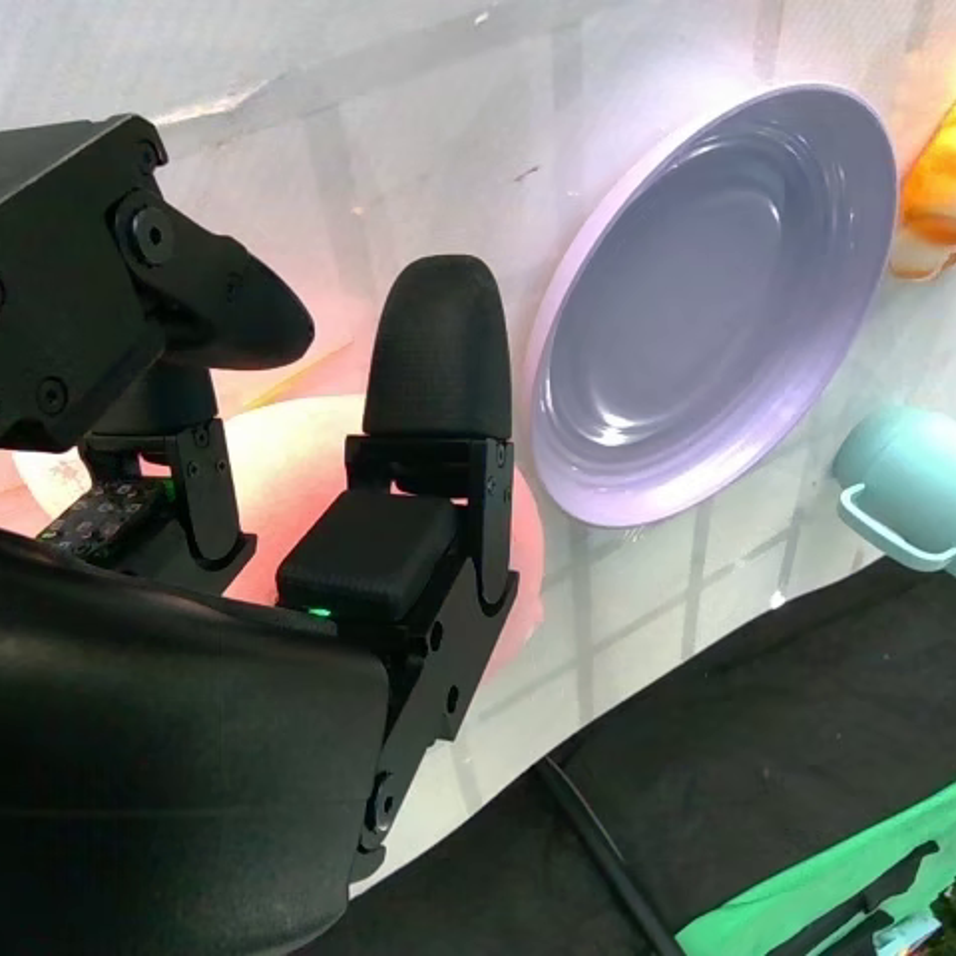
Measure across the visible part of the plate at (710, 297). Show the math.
Actual span ~ 19.1 cm
Edge pixels: (568, 510), (846, 92)
Span in the image = sqrt((846 - 568)**2 + (510 - 92)**2) = 502 px
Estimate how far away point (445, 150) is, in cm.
25.3
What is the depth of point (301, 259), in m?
0.248
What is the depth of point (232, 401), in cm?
26.2
